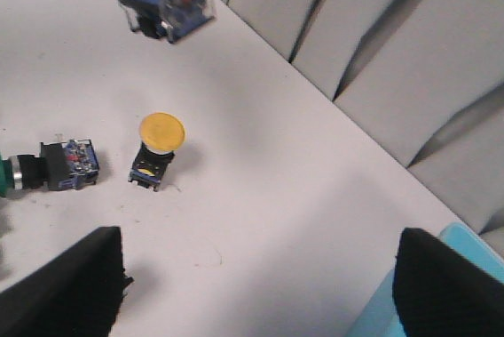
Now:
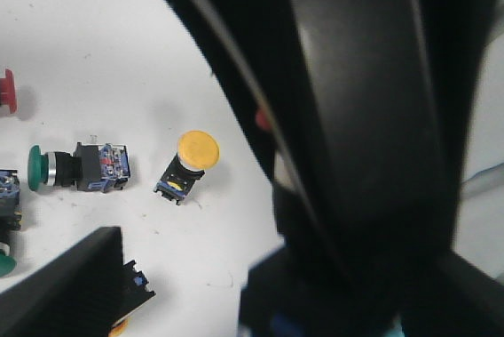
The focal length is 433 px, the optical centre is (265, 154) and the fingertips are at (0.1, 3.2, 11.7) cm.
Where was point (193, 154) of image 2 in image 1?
[157, 136]
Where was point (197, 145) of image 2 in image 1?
[160, 127]
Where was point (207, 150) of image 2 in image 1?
[170, 131]
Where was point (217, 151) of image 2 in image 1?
[182, 130]
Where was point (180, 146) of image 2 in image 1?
[142, 131]
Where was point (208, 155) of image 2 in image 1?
[172, 135]
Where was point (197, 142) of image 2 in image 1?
[159, 124]
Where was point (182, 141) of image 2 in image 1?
[144, 126]
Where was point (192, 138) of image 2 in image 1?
[153, 121]
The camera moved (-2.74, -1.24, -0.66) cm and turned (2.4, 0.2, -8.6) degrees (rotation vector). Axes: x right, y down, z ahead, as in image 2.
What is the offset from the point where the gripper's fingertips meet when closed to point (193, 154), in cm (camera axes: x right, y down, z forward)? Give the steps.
In image 1: (157, 136)
Lens distortion: small
Corrected for the turn = (157, 136) rotated by (-2.4, -0.2, 8.6) degrees = (158, 138)
Parallax in x = 158 − 193 = -35 px
Pixels from centre = 158 − 265 = -107 px
Depth = (focal length × move right − pixels from centre × move ahead) ÷ parallax = (433 × (-2.74) − (-107) × (-0.66)) ÷ (-35) = (-1186.42 − 70.62) ÷ (-35) = -1257.04 ÷ (-35) = 35.9 cm
Right of the camera = (x − centre x) × depth ÷ focal length = (193 − 265) × 35.9 ÷ 433 = -6.0 cm
Down from the camera = (y − centre y) × depth ÷ focal length = (154 − 154) × 35.9 ÷ 433 = 0.0 cm
From the fingertips = (right, down, depth) − fingertips = (-6.0, 0.0, 35.9) − (0.1, 3.2, 11.7) = (-6.1, -3.2, 24.2) cm
Would closing now pinch that exact spot? no
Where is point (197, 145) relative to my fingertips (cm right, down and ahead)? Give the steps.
In image 1: (160, 127)
Lens distortion: small
Corrected for the turn = (160, 127) rotated by (-2.4, -0.2, 8.6) degrees = (163, 130)
Parallax in x = 163 − 197 = -34 px
Pixels from centre = 163 − 265 = -102 px
Depth = (focal length × move right − pixels from centre × move ahead) ÷ parallax = (433 × (-2.74) − (-102) × (-0.66)) ÷ (-34) = (-1186.42 − 67.32) ÷ (-34) = -1253.74 ÷ (-34) = 36.9 cm
Right of the camera = (x − centre x) × depth ÷ focal length = (197 − 265) × 36.9 ÷ 433 = -5.8 cm
Down from the camera = (y − centre y) × depth ÷ focal length = (145 − 154) × 36.9 ÷ 433 = -0.8 cm
From the fingertips = (right, down, depth) − fingertips = (-5.8, -0.8, 36.9) − (0.1, 3.2, 11.7) = (-5.9, -4.0, 25.2) cm
Would closing now pinch that exact spot? no
